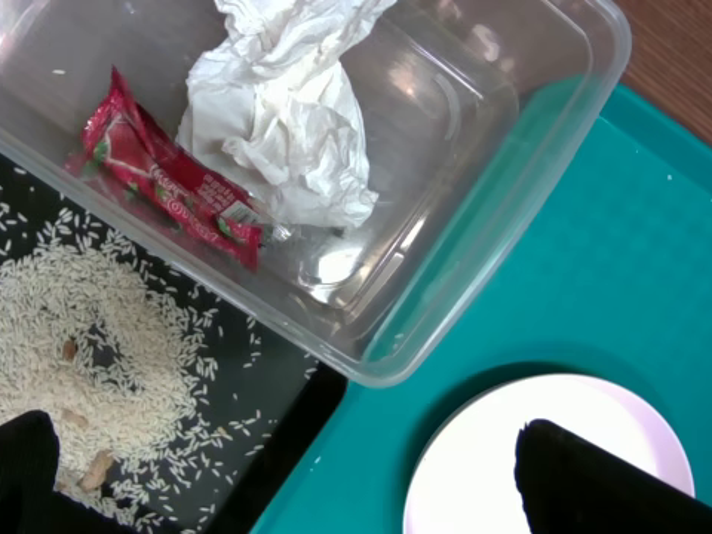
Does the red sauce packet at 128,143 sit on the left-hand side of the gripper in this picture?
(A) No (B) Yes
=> (B)
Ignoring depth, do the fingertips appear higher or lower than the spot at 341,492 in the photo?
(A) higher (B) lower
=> (A)
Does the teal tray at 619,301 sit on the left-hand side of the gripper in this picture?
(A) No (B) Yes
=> (A)
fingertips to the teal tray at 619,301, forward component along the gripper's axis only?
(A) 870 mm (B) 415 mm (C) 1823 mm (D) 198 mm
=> (D)
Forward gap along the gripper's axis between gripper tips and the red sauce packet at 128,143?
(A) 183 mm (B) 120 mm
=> (A)
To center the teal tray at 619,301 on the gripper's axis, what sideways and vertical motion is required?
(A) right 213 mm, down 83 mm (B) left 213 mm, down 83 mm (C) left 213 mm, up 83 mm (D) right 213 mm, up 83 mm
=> (A)
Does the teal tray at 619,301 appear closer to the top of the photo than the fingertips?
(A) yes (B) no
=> (A)
